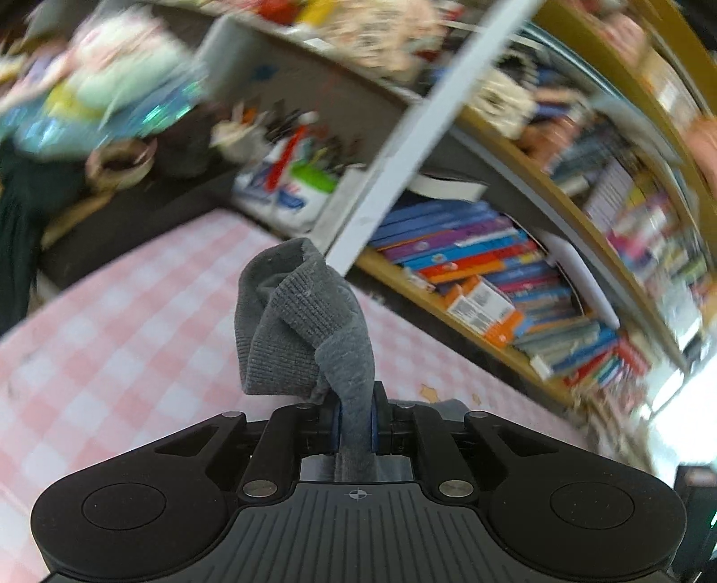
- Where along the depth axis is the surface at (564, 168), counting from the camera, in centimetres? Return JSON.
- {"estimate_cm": 47.3}
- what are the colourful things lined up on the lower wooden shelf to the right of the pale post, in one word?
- books
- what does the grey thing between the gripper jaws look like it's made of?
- it looks like soft knitted or woven fabric.
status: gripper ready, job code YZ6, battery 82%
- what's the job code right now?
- the job code is YZ6.
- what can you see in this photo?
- there's a black gripper, a folded grey cloth item, a pink and white checked surface, shelves, lots of books and assorted clutter.
